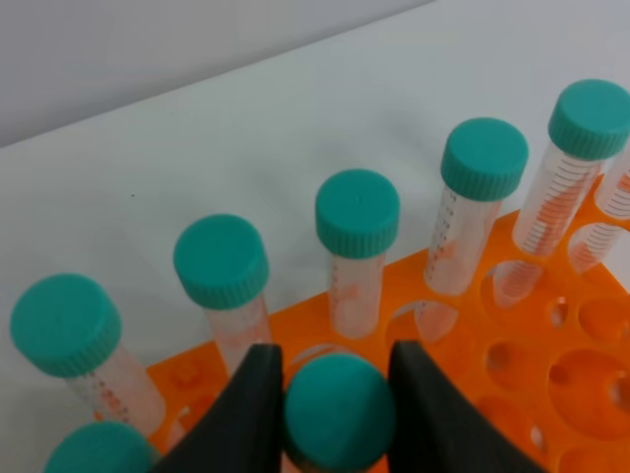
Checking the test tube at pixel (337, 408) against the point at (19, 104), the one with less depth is the test tube at pixel (337, 408).
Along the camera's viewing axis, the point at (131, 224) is 11.7 inches out.
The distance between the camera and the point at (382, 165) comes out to 12.3 inches.
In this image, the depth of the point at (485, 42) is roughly 14.4 inches.
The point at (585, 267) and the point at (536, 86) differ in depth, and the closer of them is the point at (585, 267).
